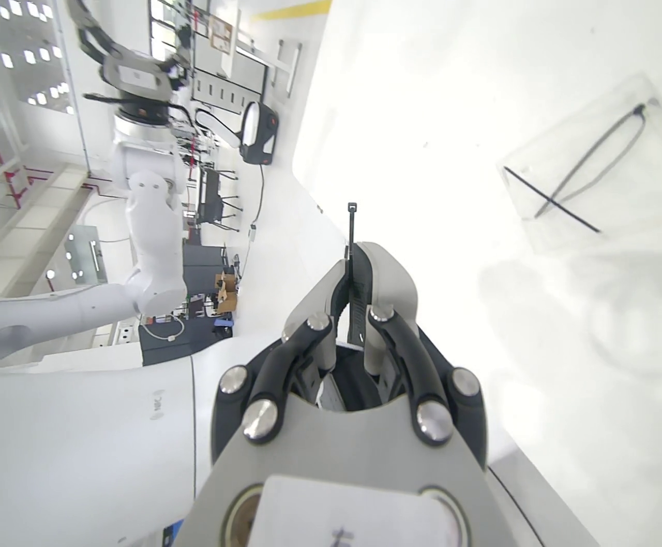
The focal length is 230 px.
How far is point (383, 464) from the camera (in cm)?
5.1
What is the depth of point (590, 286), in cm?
18.9
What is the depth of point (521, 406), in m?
0.225
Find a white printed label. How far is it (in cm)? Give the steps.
Pixel: (297, 512)
Opposite edges: (257, 511), (447, 511)
Apparent span = 447 - 257 = 190 px
Real span ≈ 3.5 cm
Distance = focal length · real span / apparent span = 230 · 3.5 / 190 = 4.2 cm
